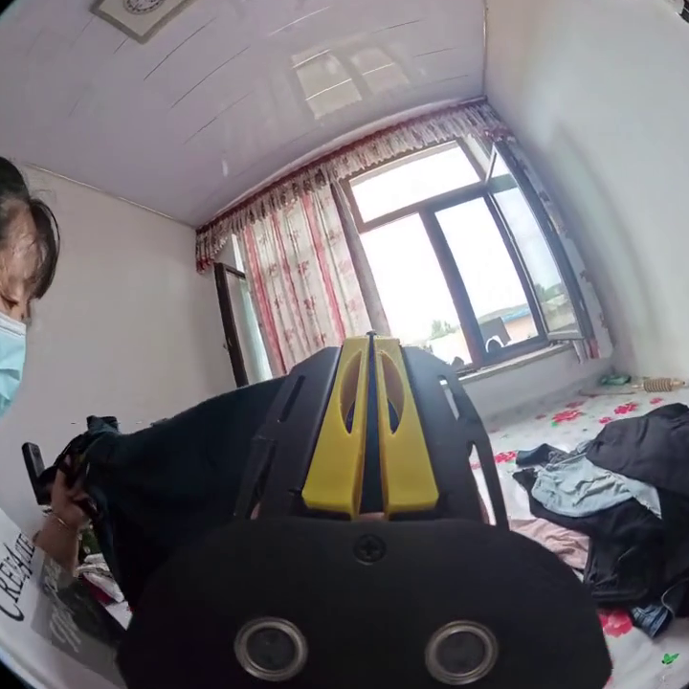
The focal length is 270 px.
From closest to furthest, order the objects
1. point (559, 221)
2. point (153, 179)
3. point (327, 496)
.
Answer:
point (327, 496) → point (559, 221) → point (153, 179)

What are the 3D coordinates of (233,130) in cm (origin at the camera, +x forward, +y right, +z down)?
(185.7, -101.8, -190.5)

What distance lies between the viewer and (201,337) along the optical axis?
9.216 feet

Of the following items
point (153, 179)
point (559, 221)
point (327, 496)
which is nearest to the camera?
point (327, 496)

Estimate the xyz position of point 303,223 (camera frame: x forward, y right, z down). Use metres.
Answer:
(2.555, -0.420, -1.220)

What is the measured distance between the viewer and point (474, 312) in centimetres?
230.8

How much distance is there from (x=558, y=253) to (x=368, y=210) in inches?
70.35

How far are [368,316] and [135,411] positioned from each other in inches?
89.35

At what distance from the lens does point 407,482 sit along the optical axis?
62mm

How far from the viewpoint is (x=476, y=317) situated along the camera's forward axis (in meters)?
2.321

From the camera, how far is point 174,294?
261.1cm

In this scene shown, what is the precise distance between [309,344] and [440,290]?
4.413 ft

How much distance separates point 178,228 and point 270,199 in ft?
4.165

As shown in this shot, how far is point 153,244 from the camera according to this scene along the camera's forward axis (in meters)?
2.460

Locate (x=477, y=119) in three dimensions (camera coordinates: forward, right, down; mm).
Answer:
(1810, 1232, -2129)

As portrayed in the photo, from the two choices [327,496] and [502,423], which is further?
[502,423]

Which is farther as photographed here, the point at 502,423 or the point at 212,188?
the point at 212,188

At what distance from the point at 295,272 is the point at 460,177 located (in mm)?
1913

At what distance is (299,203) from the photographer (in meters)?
2.555

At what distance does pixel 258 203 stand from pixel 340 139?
3.671 ft

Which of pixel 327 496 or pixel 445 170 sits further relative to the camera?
pixel 445 170

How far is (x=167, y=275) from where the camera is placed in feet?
8.458

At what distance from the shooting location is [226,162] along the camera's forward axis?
2195 mm
